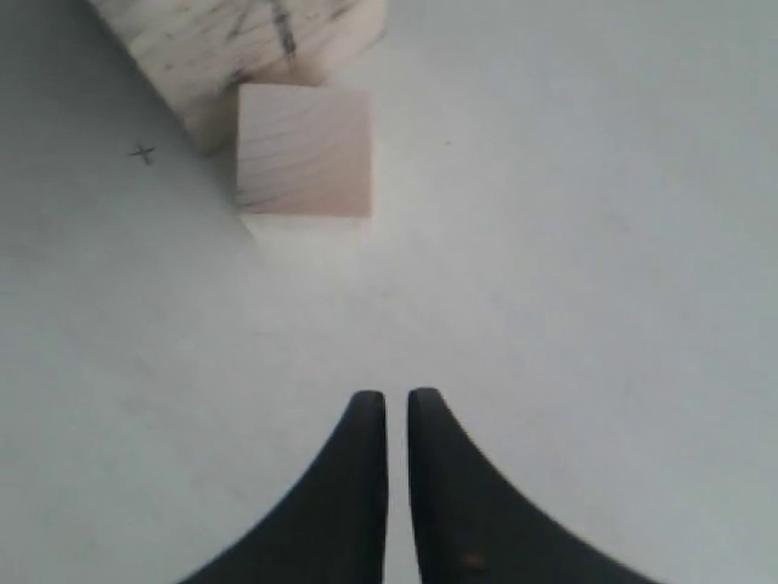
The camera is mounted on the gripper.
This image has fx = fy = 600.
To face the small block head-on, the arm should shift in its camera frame up.
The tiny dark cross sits 14.3 cm from the gripper's fingertips.
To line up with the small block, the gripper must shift left.
